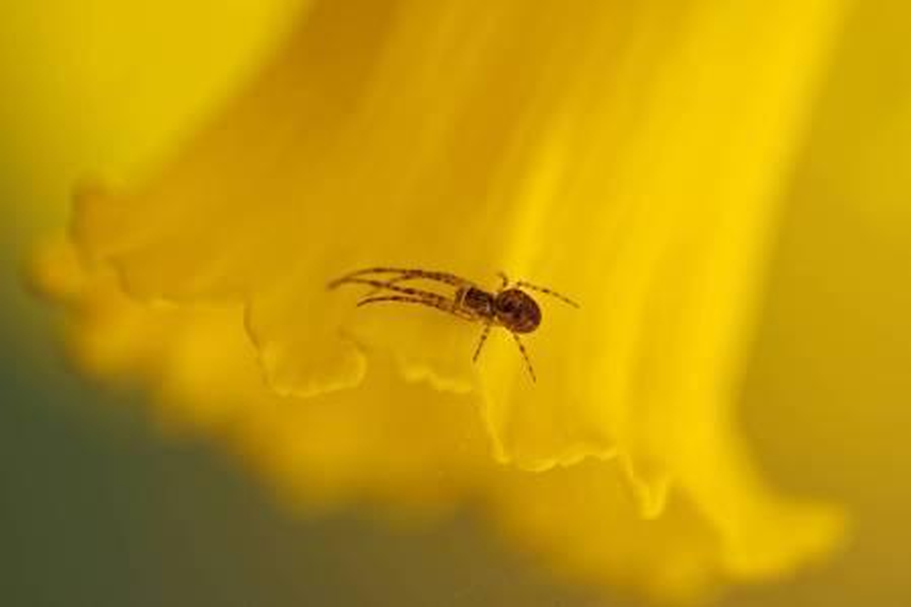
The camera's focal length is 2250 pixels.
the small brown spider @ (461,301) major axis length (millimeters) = 12
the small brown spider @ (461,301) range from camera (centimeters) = 11.0
